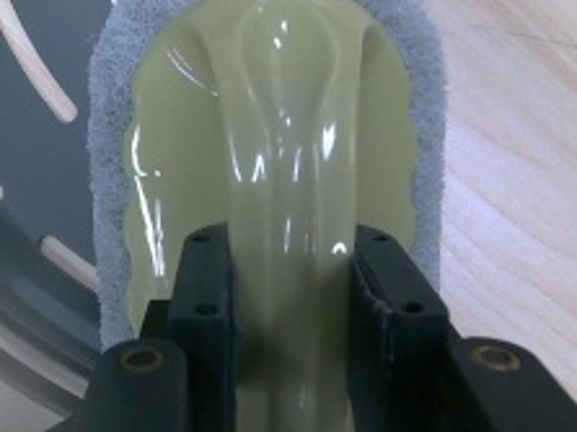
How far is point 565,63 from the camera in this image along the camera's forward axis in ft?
0.68

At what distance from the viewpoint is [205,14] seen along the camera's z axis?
0.11m

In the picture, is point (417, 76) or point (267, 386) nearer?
point (267, 386)

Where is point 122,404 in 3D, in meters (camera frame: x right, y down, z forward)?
(-0.019, 0.021, 0.061)

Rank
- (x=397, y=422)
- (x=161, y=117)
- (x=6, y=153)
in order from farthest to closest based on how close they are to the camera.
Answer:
(x=6, y=153)
(x=161, y=117)
(x=397, y=422)

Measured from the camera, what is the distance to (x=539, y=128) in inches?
8.20

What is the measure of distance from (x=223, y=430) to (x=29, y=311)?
5.91 inches

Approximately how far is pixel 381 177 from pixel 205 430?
0.240 feet

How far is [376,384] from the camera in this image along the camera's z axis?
0.269 feet

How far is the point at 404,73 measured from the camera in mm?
129

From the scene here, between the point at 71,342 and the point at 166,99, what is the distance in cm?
12.6

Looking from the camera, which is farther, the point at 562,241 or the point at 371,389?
the point at 562,241

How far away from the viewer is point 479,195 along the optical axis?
20.9 centimetres

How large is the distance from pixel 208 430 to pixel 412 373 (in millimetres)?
30

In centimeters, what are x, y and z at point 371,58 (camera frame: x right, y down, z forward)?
(1.7, -3.3, 12.2)

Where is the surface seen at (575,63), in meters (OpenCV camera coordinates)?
(0.099, -0.053, 0.207)

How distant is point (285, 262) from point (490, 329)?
5.61 inches

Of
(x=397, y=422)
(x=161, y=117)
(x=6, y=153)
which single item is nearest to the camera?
(x=397, y=422)

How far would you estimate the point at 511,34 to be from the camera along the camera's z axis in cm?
20.6

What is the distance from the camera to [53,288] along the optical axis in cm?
20.0

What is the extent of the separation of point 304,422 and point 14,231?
0.15 m

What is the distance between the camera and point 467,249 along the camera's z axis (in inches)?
8.25

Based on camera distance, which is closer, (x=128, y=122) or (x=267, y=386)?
(x=267, y=386)
